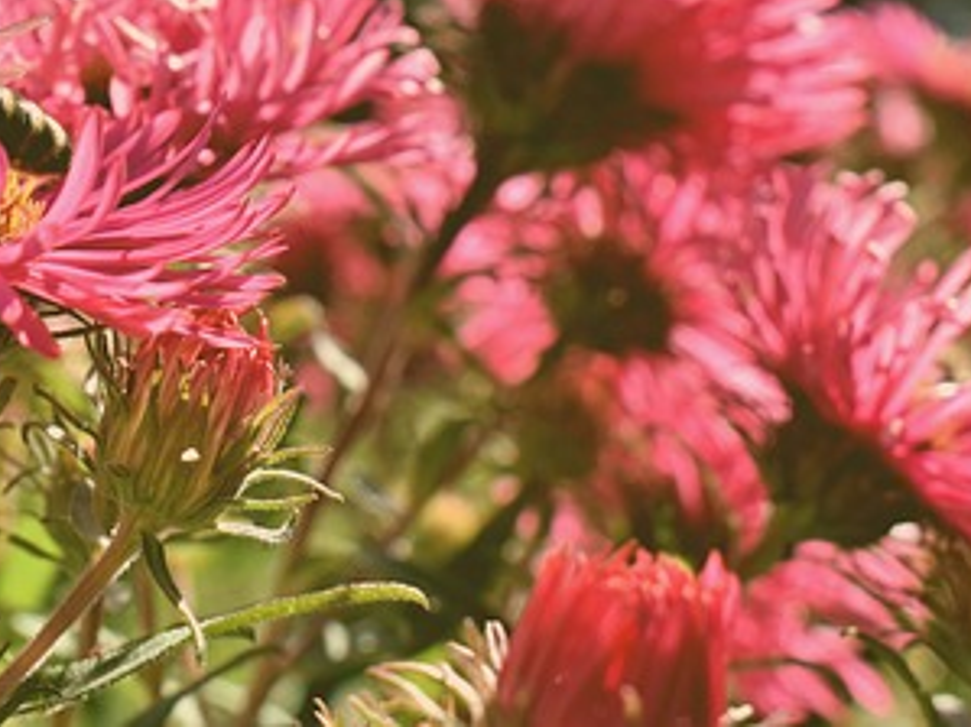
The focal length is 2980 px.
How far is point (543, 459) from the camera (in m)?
0.219
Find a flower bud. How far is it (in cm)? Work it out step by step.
Pixel: (186, 426)
Edges: (115, 520), (254, 339)
Size in pixels = sqrt((254 - 115)^2 + (520 - 339)^2) = 228 px
True size ≈ 1.3 cm
Distance = focal length * true size / size in pixels = 2980 * 1.3 / 228 = 17.0 cm
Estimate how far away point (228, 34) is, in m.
0.187
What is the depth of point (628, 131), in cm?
21.1
